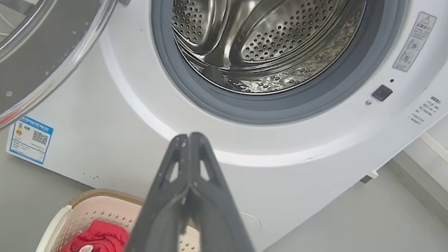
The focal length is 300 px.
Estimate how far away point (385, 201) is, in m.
1.311
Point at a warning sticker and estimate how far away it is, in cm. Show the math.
Location: (425, 21)
Edges: (401, 70), (428, 14)
Span in pixels = sqrt((428 - 401)**2 + (70 - 14)**2) = 62 px
Actual span ~ 8.1 cm
Depth = focal length * actual span / span in pixels = 300 * 8.1 / 62 = 39.2 cm
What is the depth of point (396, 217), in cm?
125.8
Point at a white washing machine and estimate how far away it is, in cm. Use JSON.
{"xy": [306, 28], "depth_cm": 78.3}
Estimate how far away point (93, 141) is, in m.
0.550
